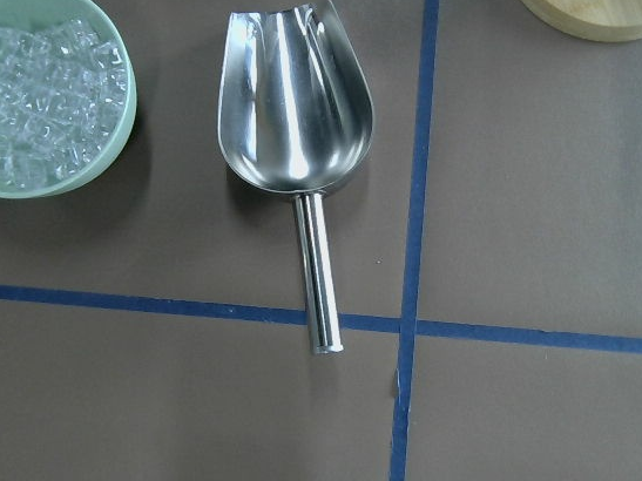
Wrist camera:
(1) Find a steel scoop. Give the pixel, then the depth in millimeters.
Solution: column 292, row 103, 354mm
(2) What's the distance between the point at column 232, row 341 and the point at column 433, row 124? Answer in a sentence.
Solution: Measured point to point, the point at column 232, row 341 and the point at column 433, row 124 are 200mm apart.
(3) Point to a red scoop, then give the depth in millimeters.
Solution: This photo doesn't show any red scoop.
